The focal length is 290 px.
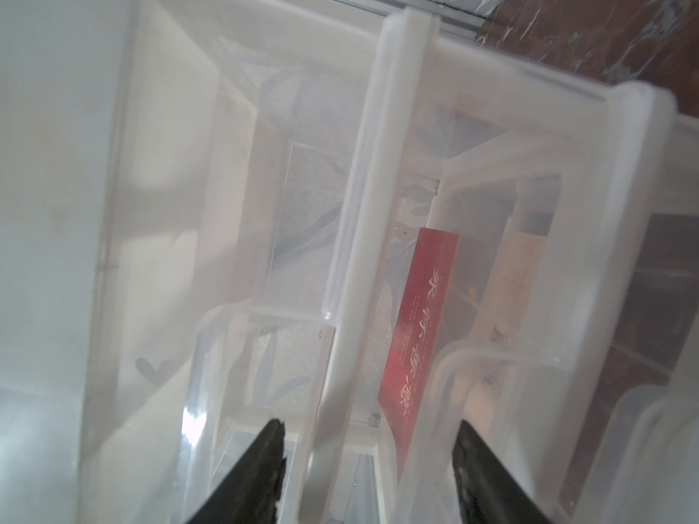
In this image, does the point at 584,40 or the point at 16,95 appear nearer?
the point at 16,95

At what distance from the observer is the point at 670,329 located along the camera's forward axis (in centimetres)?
11.6

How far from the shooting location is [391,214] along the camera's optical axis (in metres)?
0.076

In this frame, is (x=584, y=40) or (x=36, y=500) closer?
(x=36, y=500)

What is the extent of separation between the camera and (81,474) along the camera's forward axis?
8.3cm

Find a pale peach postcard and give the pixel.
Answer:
(511, 280)

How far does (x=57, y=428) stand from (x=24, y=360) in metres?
0.018

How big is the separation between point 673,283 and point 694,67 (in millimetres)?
96

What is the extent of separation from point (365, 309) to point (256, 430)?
19.0 cm

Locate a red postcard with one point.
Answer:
(419, 318)

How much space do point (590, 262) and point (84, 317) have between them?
0.441 ft

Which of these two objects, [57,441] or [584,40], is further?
[584,40]

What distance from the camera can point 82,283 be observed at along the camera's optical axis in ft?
0.246

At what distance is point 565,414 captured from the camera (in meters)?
0.082

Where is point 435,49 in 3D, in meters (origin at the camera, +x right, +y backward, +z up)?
(0.022, -0.075, 0.051)

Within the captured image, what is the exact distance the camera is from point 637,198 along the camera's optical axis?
75mm

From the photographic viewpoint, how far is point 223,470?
198 millimetres

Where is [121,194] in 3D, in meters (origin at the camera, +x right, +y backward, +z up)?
(-0.058, -0.078, 0.016)

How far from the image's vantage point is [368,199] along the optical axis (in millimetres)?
76
